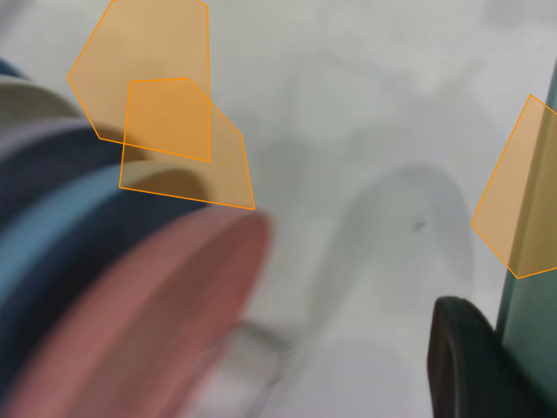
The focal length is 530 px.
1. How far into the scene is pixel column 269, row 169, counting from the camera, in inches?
15.3 inches
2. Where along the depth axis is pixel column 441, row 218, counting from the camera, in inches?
15.1 inches
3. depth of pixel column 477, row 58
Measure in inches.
16.4 inches
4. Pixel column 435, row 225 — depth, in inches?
15.1 inches
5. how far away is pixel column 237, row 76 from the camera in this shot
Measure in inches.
15.9 inches
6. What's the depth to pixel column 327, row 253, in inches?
14.8 inches
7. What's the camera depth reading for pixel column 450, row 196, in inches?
15.3 inches
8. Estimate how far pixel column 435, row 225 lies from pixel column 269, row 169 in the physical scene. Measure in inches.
5.0 inches
